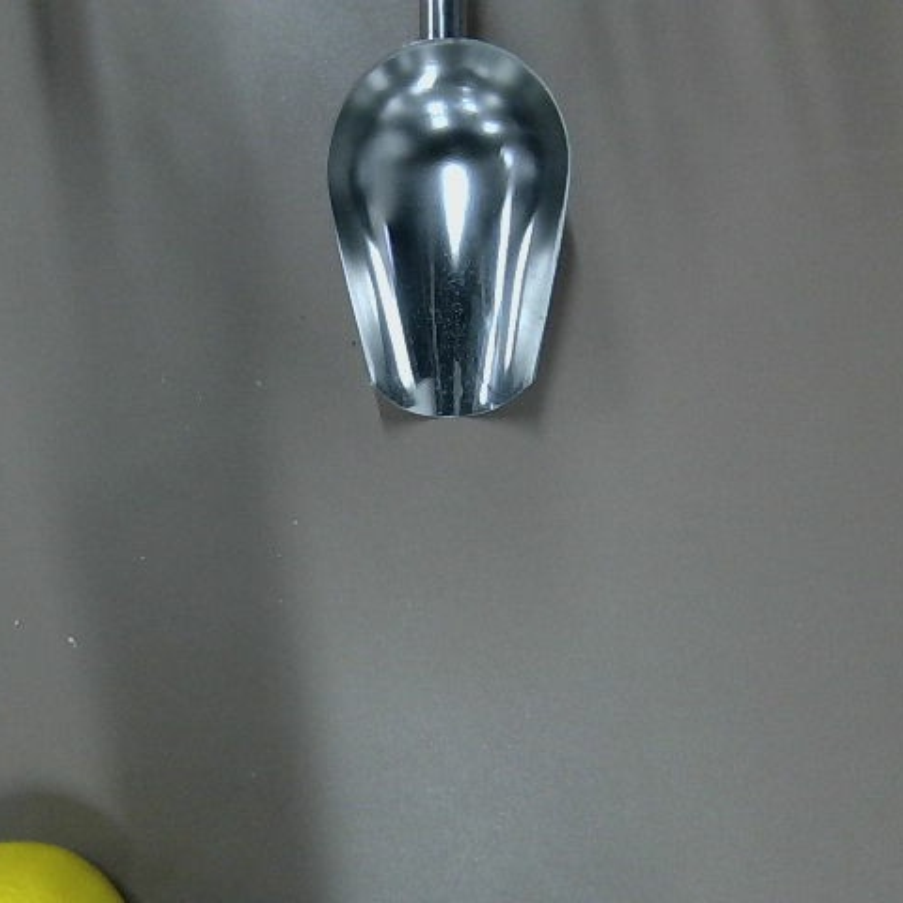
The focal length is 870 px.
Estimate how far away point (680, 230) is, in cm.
37.6
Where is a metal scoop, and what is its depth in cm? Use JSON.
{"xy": [452, 243], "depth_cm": 35.3}
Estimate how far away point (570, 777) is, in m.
0.373
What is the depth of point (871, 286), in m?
0.369
